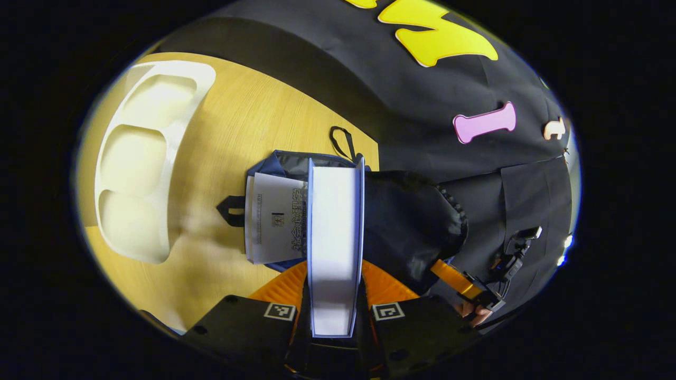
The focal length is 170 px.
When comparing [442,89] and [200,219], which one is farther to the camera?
[442,89]

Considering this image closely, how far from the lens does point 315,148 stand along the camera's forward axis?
16.92 inches

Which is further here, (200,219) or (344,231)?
(200,219)

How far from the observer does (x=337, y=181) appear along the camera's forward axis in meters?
0.123

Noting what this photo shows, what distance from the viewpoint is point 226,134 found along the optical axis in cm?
26.1

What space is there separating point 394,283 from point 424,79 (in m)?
0.481

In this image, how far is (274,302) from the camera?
73 millimetres

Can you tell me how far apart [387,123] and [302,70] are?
34.5 centimetres

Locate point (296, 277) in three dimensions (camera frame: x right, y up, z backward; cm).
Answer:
(-3.1, -7.3, -10.9)

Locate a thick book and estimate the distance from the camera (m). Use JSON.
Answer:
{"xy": [335, 221], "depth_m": 0.119}

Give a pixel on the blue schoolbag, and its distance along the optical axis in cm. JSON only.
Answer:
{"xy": [296, 163], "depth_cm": 32.8}

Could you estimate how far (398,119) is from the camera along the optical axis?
47.6cm

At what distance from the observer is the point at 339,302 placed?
0.107 meters

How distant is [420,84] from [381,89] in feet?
0.368

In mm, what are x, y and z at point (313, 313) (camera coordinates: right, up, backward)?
(-19, -114, -103)

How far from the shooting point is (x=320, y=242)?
0.380 feet

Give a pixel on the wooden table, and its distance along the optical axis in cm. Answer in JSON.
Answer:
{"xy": [237, 116], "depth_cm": 27.6}

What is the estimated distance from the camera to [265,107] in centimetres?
32.6

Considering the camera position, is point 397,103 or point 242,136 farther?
point 397,103

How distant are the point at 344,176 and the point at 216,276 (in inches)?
12.46

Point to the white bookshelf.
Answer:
(142, 153)
